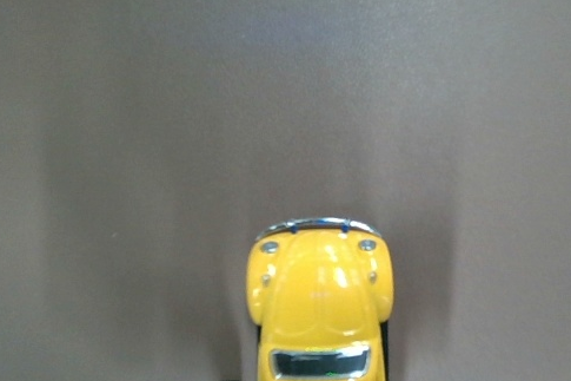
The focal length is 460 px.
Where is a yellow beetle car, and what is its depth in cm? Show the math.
Location: (319, 273)
Endpoints: (258, 369), (385, 369)
Span in the image = 385 - 258 = 127 px
Physical span ≈ 3.6 cm
Depth = focal length * physical span / span in the image = 460 * 3.6 / 127 = 13.0 cm
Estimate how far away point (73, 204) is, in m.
0.149
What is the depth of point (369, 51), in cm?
15.1
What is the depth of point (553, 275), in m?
0.164
